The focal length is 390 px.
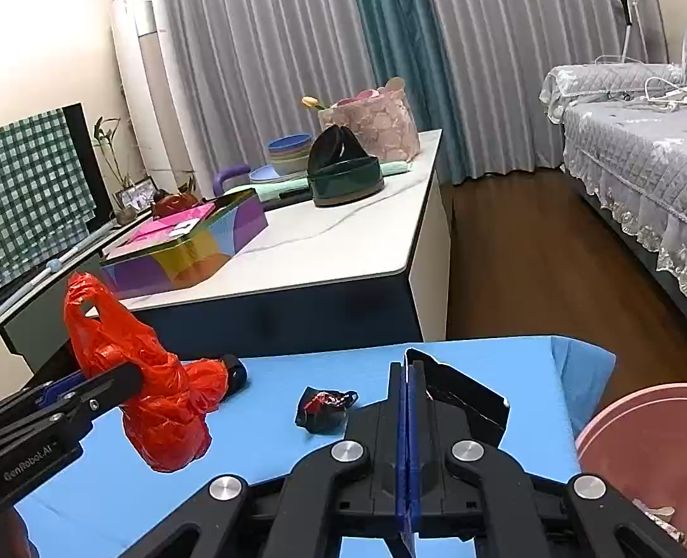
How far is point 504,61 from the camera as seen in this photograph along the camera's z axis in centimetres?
175.0

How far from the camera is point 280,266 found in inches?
20.05

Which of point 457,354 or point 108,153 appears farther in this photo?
point 108,153

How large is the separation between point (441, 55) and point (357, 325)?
6.342ft

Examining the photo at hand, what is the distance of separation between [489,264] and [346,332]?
35.48 inches

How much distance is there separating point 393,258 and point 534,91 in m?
1.943

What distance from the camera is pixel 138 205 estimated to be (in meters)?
1.826

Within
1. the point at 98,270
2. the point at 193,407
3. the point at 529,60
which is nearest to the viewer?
the point at 193,407

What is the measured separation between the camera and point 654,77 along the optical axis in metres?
1.076

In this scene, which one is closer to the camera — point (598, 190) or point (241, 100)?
point (598, 190)

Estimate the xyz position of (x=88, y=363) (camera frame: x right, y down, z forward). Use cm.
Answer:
(-14.4, 4.5, 18.1)

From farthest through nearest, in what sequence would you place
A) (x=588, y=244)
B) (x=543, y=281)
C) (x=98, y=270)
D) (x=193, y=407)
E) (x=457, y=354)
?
(x=98, y=270) → (x=588, y=244) → (x=543, y=281) → (x=457, y=354) → (x=193, y=407)

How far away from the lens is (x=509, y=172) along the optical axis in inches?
80.96

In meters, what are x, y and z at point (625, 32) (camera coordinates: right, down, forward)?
(1.440, -1.361, 1.370)

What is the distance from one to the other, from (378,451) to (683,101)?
1.650 m

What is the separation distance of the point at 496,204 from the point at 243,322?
1509 millimetres

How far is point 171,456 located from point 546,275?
3.657 feet

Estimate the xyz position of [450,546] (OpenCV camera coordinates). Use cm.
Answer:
(6.8, 18.9, 22.0)

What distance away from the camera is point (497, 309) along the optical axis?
98.6cm

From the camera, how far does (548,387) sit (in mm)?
317

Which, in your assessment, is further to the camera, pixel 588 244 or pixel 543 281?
pixel 588 244

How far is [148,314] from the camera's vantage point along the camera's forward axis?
54.9 centimetres

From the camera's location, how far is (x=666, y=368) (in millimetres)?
584
